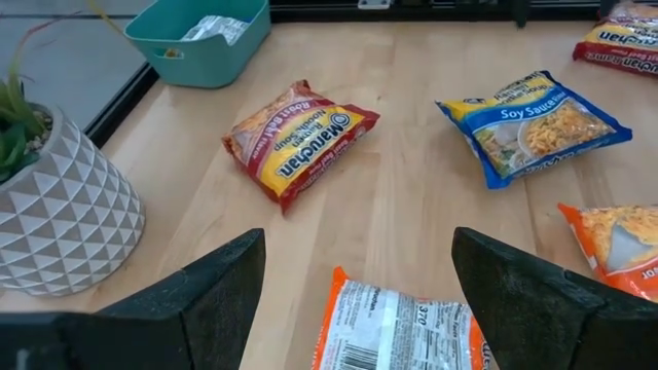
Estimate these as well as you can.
If the potted green plant were slid sideways to the nearer side edge of the photo, which edge would it reach, left or right?
[A] left
[B] right
A
If you widened the canvas to add room next to the potted green plant on the side away from the blue-and-white plastic Maruchan noodle packet @ (x=528, y=127), which edge would you extend, right or left?
[A] right
[B] left
B
